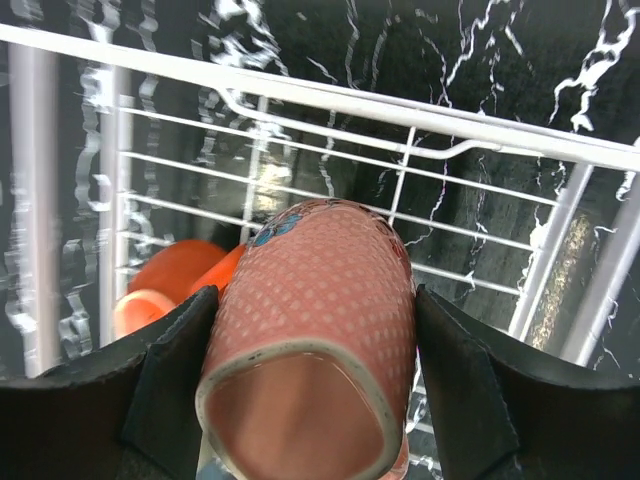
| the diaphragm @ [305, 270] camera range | No diaphragm visible. |
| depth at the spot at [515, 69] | 227mm. |
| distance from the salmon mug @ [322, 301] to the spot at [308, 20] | 207mm. |
